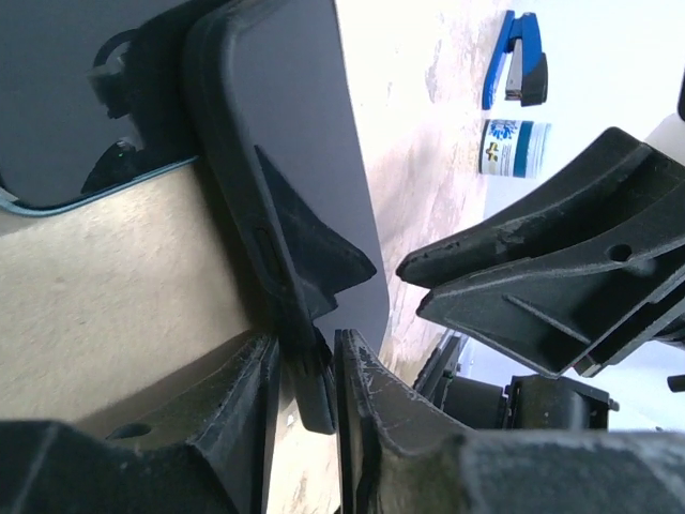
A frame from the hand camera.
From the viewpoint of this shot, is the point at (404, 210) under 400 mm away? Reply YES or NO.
YES
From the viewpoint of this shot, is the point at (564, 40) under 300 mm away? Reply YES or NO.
NO
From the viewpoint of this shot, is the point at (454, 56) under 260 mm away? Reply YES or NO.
NO
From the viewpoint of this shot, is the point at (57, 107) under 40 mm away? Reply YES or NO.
NO
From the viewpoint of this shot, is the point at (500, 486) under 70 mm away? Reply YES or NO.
YES
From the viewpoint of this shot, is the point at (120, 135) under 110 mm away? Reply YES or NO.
YES
